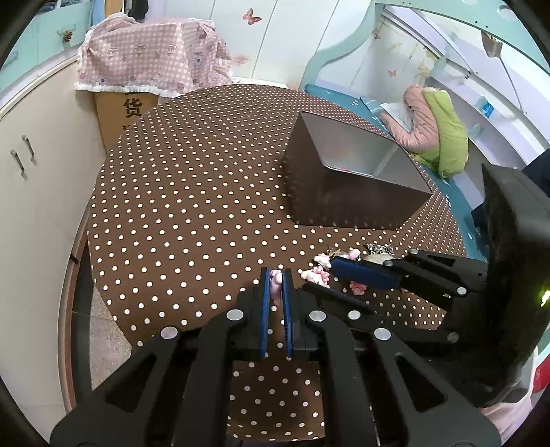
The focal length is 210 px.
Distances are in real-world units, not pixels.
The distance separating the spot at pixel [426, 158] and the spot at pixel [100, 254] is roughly one thousand five hundred seventy-six millimetres.
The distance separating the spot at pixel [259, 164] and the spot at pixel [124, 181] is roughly one hundred forty-nine millimetres.
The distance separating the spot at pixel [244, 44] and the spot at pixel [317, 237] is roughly one thousand five hundred fifty millimetres.
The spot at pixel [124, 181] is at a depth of one hundred sixty-nine millimetres.
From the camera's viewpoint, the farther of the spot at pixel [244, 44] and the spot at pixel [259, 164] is the spot at pixel [244, 44].
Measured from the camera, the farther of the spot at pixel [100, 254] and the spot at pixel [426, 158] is the spot at pixel [426, 158].
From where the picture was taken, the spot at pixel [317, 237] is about one hundred ninety-three millimetres away.
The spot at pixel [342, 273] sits one hundred sixty-two millimetres from the camera.
